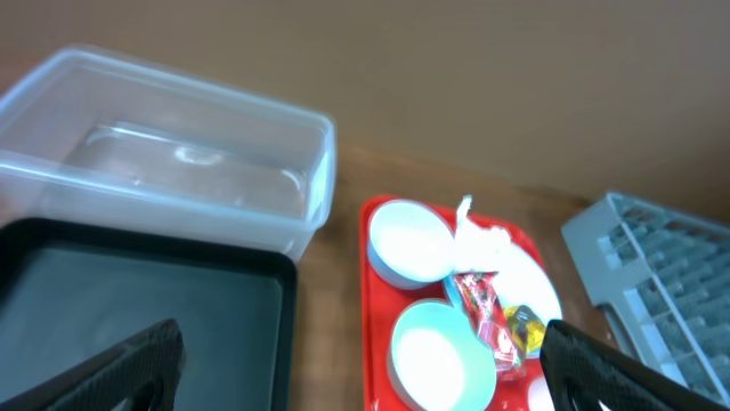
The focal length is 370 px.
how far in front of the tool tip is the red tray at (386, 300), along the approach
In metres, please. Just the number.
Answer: 0.288
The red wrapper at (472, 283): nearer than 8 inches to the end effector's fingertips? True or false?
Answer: False.
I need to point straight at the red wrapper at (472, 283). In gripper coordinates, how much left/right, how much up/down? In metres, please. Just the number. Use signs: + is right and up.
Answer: [0.127, -0.202]
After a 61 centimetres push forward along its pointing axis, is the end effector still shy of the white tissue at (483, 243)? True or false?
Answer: False.
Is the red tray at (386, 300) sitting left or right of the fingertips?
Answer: right
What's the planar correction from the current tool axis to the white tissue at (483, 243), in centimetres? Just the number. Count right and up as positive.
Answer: [16.1, -19.8]
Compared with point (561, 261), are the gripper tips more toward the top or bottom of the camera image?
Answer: Bottom.
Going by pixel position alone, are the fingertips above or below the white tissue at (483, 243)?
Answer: Below.
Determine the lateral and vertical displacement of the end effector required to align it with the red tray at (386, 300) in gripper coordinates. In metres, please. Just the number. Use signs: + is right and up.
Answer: [0.025, -0.232]
